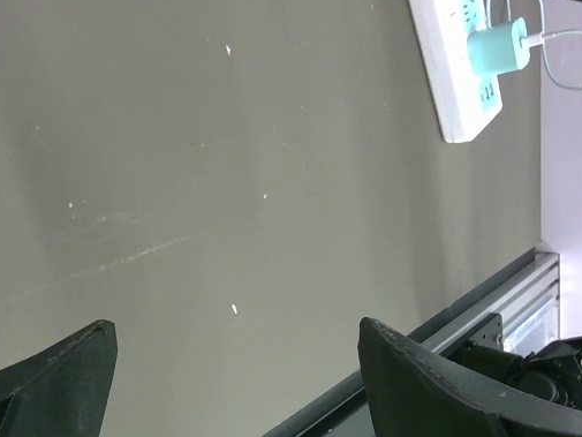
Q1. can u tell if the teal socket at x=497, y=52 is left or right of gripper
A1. Right

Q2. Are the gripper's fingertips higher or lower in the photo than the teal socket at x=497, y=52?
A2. Lower

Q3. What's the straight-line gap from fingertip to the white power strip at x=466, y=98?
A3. Approximately 423 millimeters

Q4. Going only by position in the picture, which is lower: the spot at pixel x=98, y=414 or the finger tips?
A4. The spot at pixel x=98, y=414

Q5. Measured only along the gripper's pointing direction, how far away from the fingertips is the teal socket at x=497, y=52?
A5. Approximately 349 millimeters

